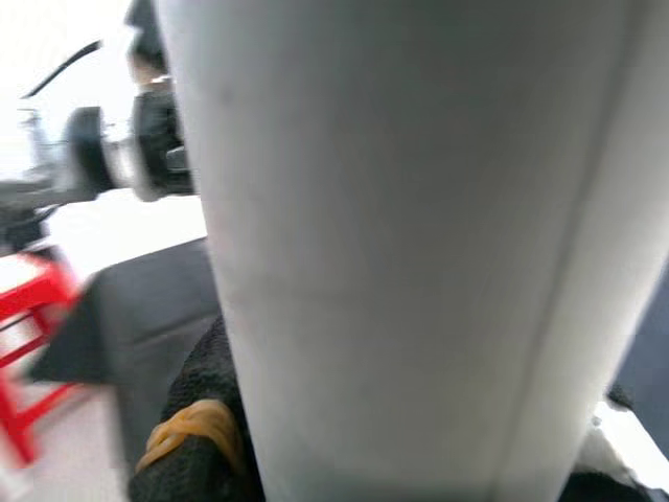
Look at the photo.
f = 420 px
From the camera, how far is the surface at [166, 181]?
23.3 centimetres
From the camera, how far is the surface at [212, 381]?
6.6 centimetres
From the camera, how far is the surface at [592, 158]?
4.2 centimetres
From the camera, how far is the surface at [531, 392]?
5.4 centimetres
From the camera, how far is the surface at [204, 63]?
4.5 centimetres
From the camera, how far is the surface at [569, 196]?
4.3 centimetres
